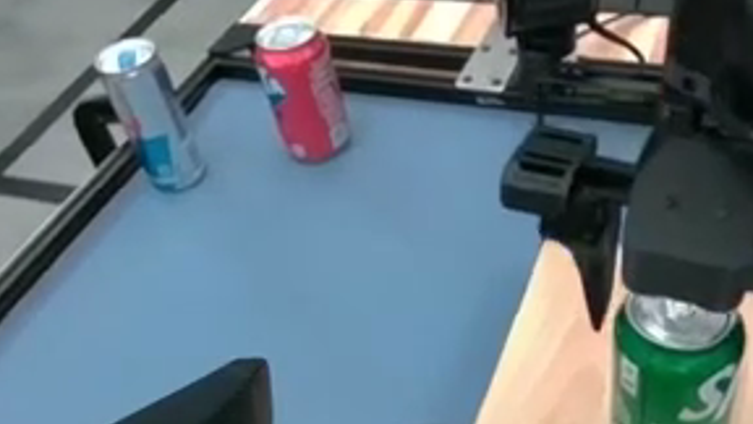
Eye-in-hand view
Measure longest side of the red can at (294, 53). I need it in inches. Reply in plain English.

5.2 inches.

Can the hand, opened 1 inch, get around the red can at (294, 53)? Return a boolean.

false

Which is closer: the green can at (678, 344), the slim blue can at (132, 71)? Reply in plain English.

The green can is nearer the lens.

